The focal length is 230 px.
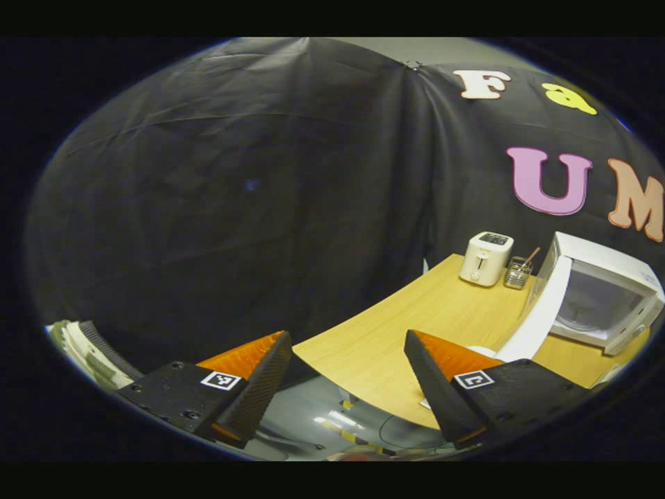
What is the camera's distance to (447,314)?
45.7 cm

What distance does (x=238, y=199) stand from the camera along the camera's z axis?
469mm

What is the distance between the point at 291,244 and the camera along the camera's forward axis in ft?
1.894

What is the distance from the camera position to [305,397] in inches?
26.85

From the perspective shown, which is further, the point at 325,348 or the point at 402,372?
the point at 325,348

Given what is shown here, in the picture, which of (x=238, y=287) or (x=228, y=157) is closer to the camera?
(x=228, y=157)

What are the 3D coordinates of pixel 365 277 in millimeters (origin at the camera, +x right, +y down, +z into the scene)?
(110, 108, 733)

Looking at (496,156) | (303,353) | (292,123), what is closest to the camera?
(303,353)

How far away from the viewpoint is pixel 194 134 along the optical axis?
0.357 meters

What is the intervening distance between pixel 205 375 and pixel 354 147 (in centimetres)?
66.0

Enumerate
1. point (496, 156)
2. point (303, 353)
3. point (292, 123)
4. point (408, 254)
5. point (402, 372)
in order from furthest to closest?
1. point (408, 254)
2. point (496, 156)
3. point (292, 123)
4. point (303, 353)
5. point (402, 372)

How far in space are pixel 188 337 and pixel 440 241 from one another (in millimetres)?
950

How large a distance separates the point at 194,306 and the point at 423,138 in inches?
37.51

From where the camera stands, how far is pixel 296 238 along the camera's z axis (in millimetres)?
581

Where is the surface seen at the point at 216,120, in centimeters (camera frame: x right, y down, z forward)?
(-27.1, -33.0, 37.1)

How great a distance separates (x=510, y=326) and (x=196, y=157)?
84.2 cm

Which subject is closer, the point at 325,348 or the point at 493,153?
the point at 325,348

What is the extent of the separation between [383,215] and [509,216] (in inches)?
18.45

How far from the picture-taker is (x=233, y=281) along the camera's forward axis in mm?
513

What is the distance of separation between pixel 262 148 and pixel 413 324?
0.577 metres

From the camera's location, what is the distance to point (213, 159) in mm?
405

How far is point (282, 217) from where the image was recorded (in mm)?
541

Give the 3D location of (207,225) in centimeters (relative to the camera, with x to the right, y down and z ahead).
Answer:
(-28.5, -6.2, 44.4)
